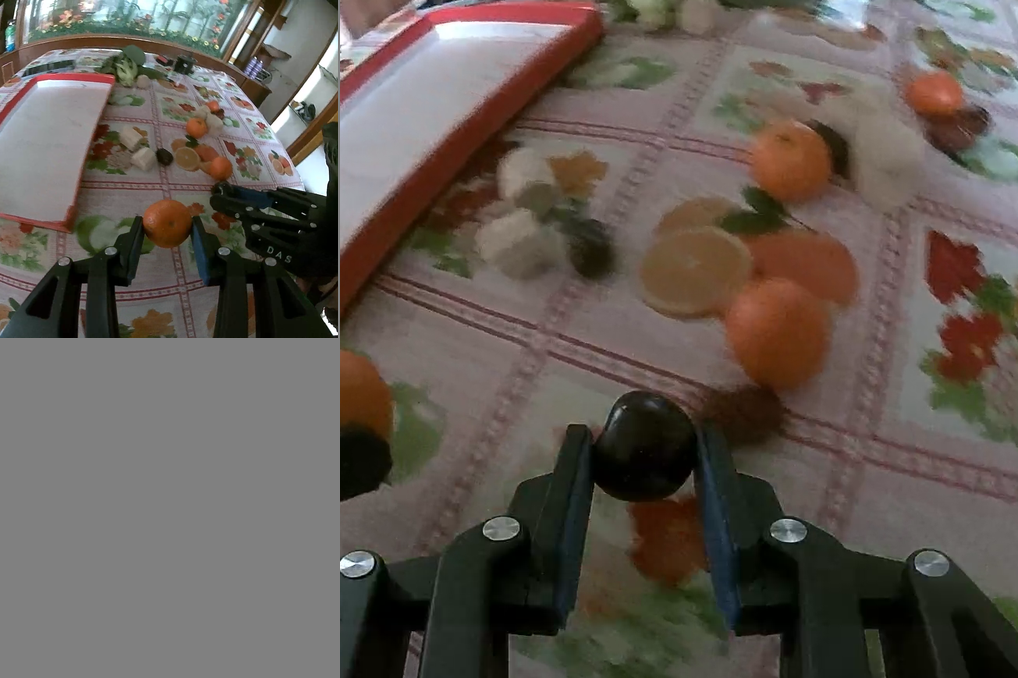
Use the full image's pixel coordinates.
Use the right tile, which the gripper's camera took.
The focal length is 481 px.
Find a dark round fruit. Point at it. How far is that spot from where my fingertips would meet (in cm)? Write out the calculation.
Where the fingertips would meet: pixel (641, 447), depth ≈ 12.9 cm
Dark round fruit: pixel (645, 447), depth ≈ 11.0 cm
Ahead = object depth − fingertip depth = 11.0 − 12.9 = -1.9 cm
Right of the fingertips ≈ 0.1 cm
Down from the fingertips ≈ -0.6 cm
Straight-line distance = √(ahead² + right² + down²) = √((-1.9)² + 0.1² + (-0.6)²) = 2.0 cm
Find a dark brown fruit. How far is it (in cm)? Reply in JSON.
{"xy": [747, 408], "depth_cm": 14.8}
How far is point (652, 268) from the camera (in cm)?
19.7
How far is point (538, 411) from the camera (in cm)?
17.0
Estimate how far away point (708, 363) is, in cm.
17.1
